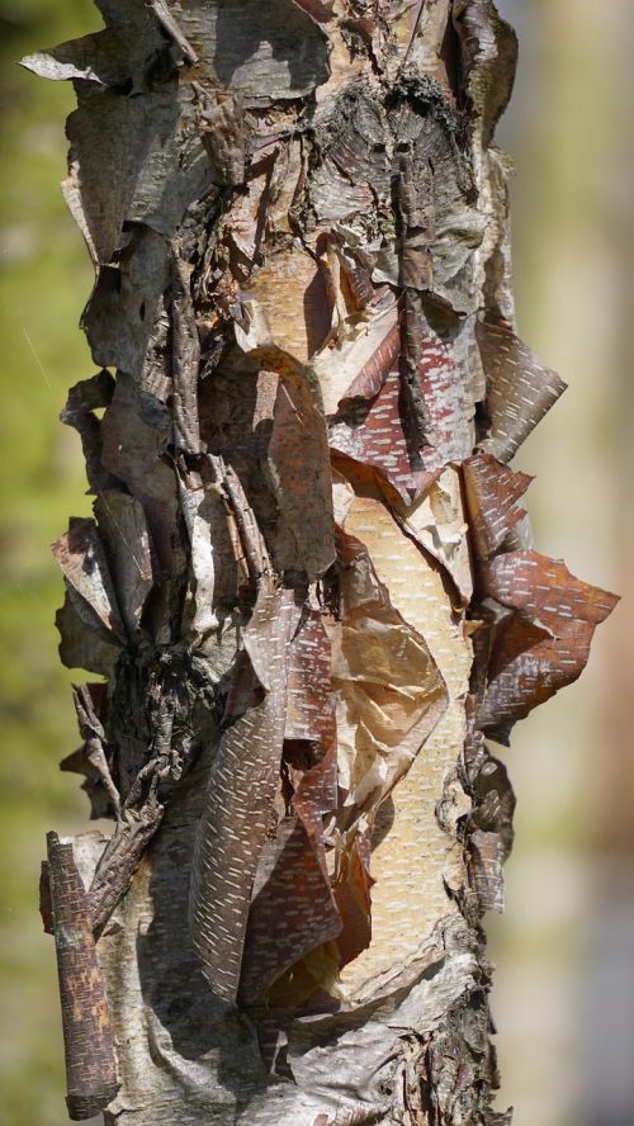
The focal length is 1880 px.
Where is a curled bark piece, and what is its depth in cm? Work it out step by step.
Position in the image: (80, 990)
Edge pixels: (55, 833), (95, 1112)
Apparent span = √((95 - 55)² + (1112 - 833)²) = 282 px
True span ≈ 8.3 cm
Depth = focal length × true span / apparent span = 1880 × 8.3 / 282 = 55.3 cm
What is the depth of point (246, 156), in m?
0.55
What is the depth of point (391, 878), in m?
0.57
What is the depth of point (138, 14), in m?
0.57
